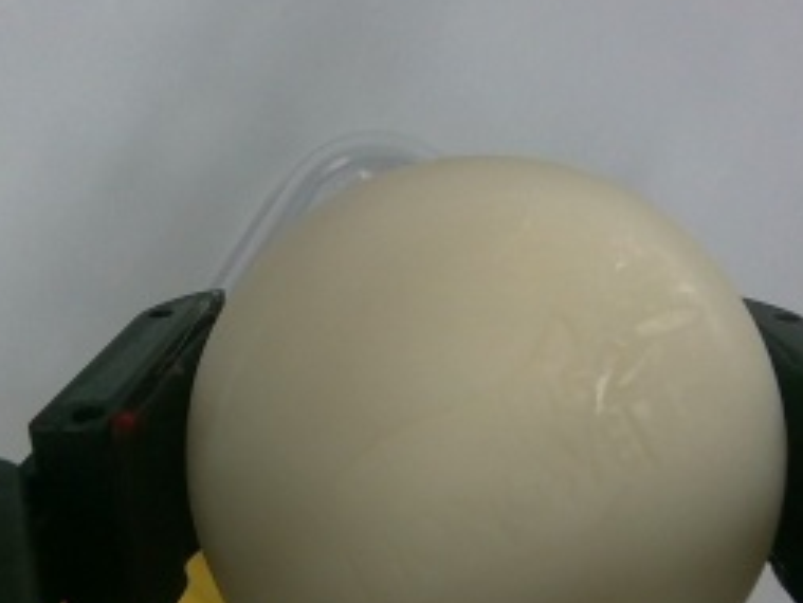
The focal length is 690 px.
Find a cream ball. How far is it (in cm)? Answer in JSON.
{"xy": [487, 410], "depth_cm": 6.8}
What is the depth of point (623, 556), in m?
0.068
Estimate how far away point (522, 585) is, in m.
0.067
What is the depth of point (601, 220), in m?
0.074
